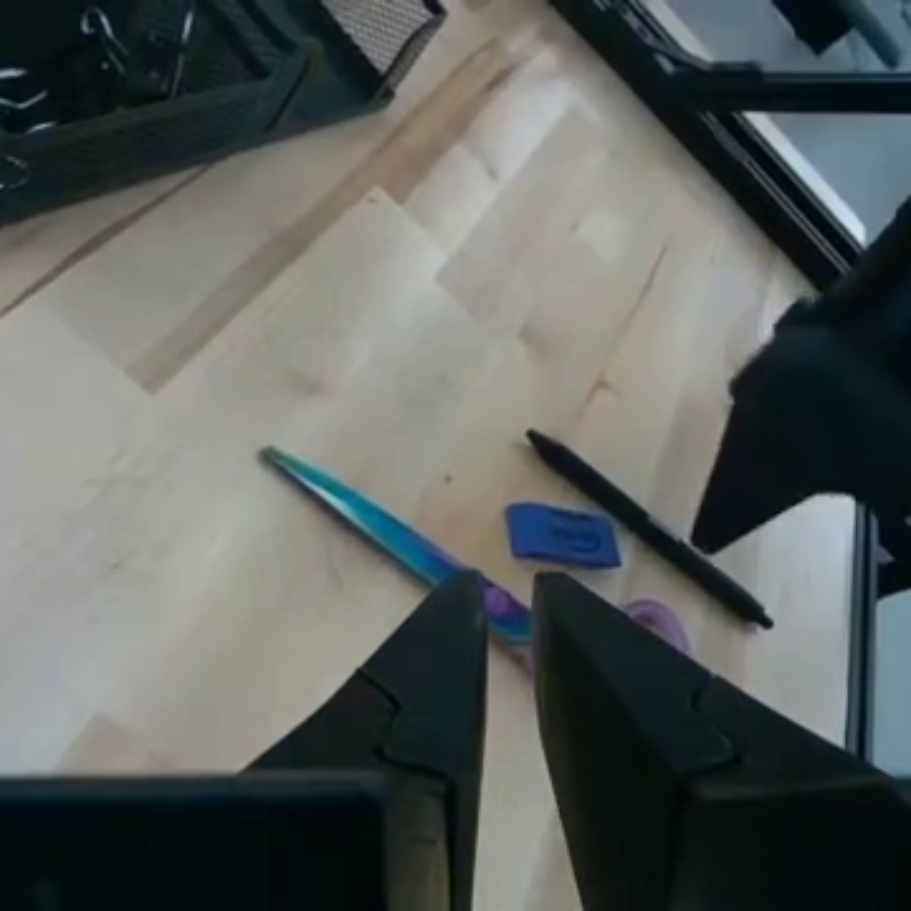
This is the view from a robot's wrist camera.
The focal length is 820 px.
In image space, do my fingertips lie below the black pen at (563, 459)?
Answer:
yes
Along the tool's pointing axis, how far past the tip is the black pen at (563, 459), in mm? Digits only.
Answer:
217
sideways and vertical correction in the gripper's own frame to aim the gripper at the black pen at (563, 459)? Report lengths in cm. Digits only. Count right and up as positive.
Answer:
4.0, -5.7
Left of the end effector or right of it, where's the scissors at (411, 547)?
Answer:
left
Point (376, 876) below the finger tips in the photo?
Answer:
yes
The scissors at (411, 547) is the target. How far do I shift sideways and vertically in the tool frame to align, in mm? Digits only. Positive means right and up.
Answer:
-19, -63
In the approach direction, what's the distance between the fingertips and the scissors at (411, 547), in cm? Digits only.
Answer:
14.9
